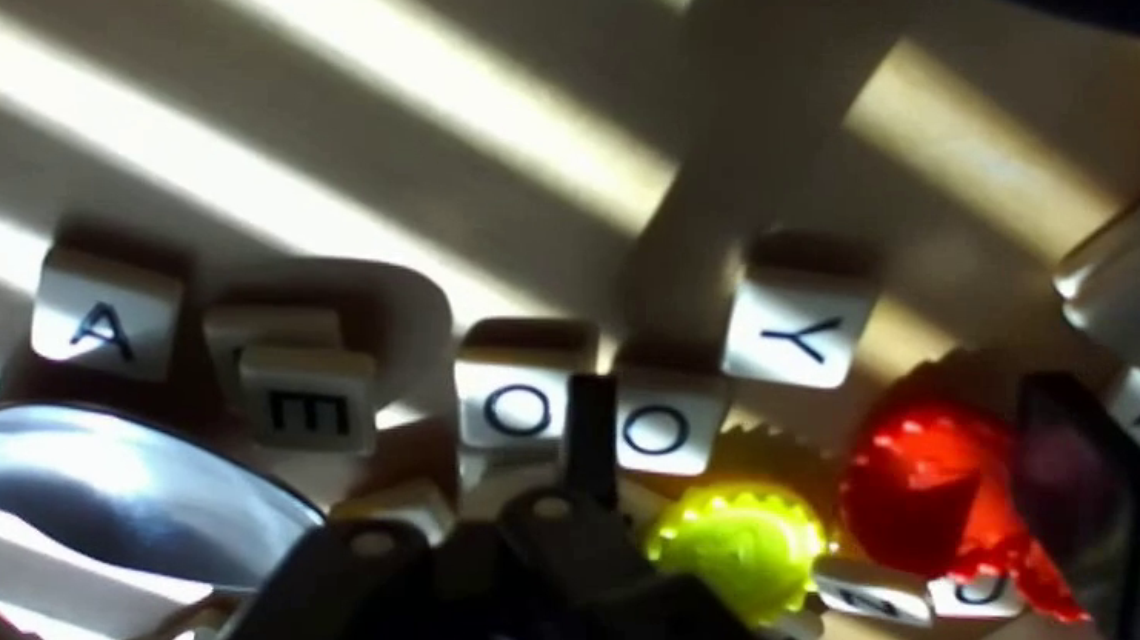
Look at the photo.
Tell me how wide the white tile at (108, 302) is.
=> 0.02 m.
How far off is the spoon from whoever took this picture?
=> 0.17 m.
